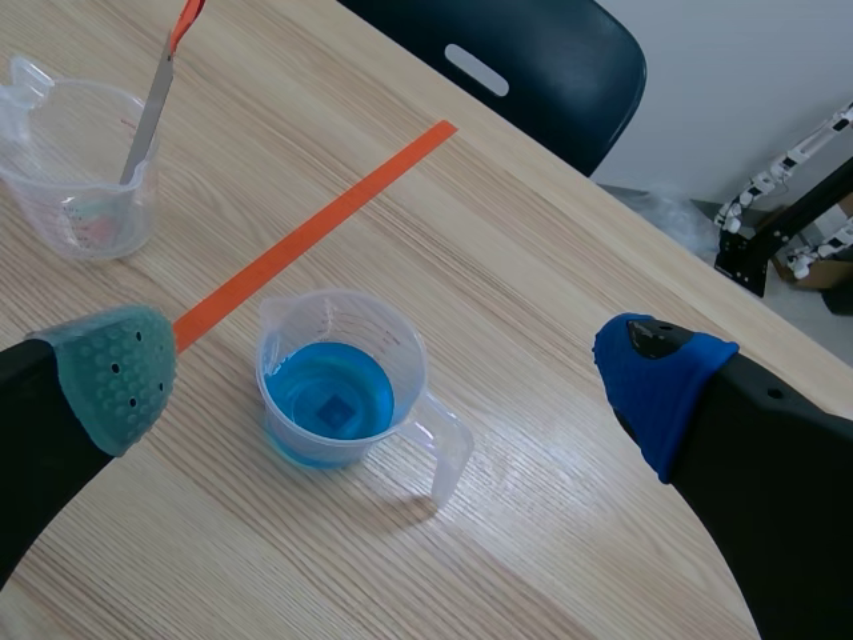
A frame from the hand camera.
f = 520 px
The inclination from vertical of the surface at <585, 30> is 43 degrees.
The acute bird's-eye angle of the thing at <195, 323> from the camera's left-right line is 55 degrees.
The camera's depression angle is 55 degrees.
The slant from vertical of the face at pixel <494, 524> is 90 degrees.
